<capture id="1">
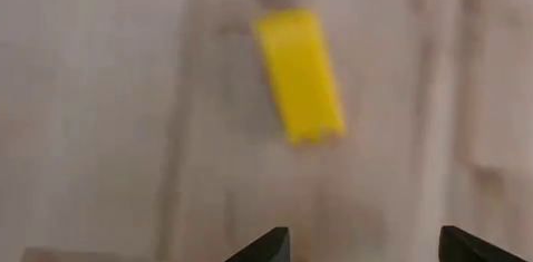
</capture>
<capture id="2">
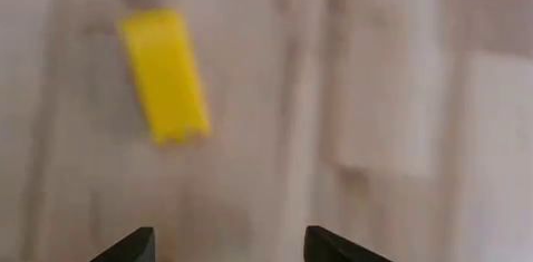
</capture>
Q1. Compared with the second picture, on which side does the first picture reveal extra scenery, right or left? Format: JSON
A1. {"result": "left"}

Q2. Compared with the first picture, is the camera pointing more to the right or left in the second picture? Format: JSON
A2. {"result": "right"}

